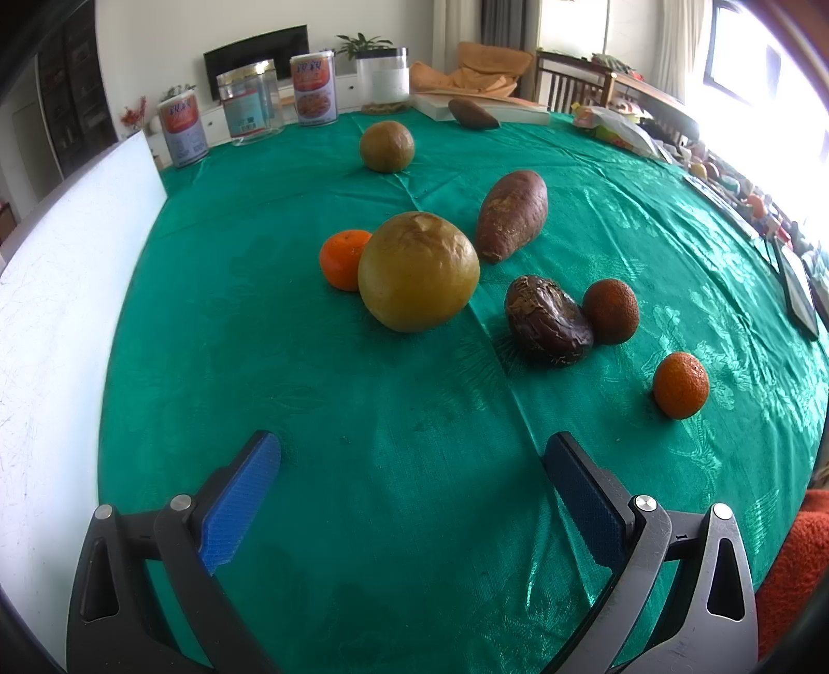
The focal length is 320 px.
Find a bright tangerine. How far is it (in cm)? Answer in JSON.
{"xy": [680, 385], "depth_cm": 10.3}
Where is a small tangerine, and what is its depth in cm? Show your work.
Location: (341, 260)
Endpoints: (334, 288), (349, 230)
Size in the image = √((349 - 334)² + (288 - 230)²) = 60 px
Real size ≈ 3.0 cm
Depth = focal length · real size / size in the image = 320 · 3.0 / 60 = 16.0 cm
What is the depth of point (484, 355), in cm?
13.7
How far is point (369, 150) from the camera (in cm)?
23.4
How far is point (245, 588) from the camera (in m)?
0.078
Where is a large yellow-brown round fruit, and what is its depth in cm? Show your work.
Location: (417, 270)
Endpoints: (373, 315), (458, 229)
Size in the image = √((458 - 373)² + (315 - 229)²) = 121 px
Real size ≈ 4.9 cm
Depth = focal length · real size / size in the image = 320 · 4.9 / 121 = 13.0 cm
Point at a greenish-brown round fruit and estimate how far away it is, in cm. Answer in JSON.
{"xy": [387, 146], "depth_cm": 23.0}
